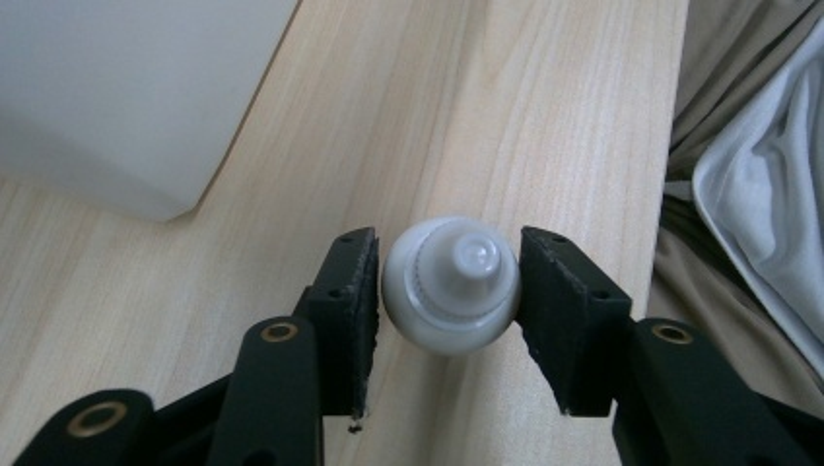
**Question:** Can I get the width of the bottle (m)? No need to be exact.
**Answer:** It's about 0.03 metres across.

**Question:** What's the depth to the bottle (m)? No need to be exact.
**Answer:** It's roughly 0.08 metres from the lens.

